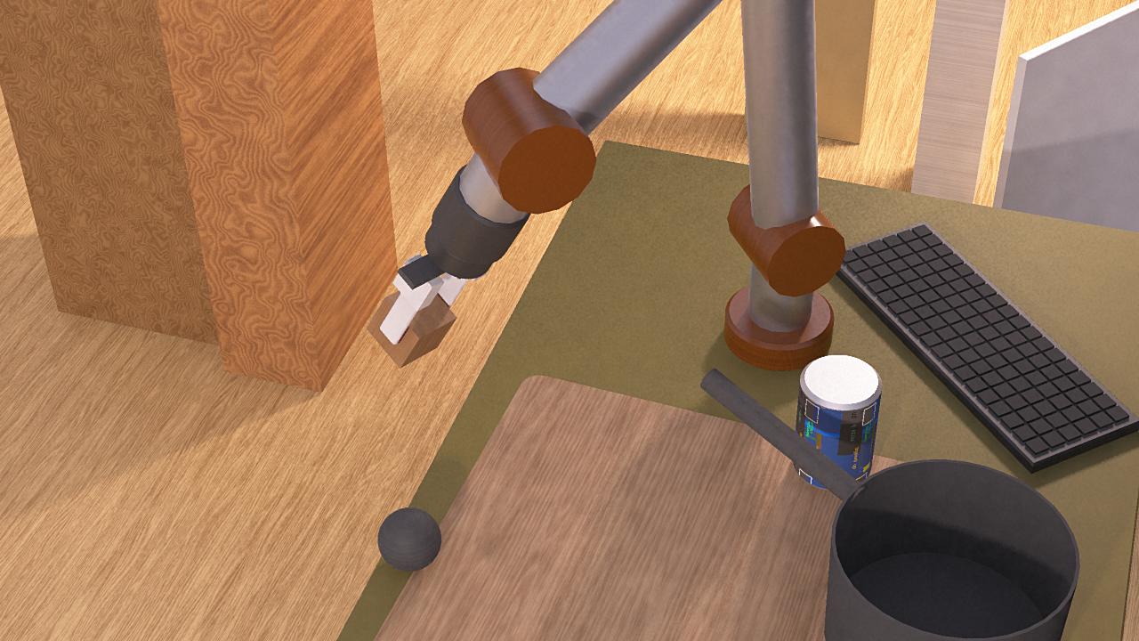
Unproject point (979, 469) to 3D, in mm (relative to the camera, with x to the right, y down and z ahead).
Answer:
(350, 127, 1555)

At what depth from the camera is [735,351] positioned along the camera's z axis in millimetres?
1832

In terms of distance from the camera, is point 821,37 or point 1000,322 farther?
point 821,37

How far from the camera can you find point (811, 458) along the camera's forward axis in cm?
155.5

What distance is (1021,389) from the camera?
177.1cm

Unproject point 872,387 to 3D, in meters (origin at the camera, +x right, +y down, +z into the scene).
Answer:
(0.273, 0.060, 1.638)

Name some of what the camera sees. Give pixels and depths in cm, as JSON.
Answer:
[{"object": "ball", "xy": [409, 539], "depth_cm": 158.8}, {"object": "can", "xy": [839, 413], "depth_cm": 162.5}]

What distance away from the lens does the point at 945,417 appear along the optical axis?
1768 mm

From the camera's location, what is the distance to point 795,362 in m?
1.811

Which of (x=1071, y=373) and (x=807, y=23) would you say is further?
(x=1071, y=373)

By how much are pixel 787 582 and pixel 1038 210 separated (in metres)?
0.923

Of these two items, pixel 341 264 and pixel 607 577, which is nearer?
pixel 607 577

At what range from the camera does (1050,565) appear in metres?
1.540

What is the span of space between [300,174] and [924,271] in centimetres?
104.2

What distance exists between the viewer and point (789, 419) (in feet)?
5.800

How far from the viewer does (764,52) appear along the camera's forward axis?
159.7cm

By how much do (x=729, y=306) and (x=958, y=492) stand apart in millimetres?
359

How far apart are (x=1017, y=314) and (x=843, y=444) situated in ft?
1.045
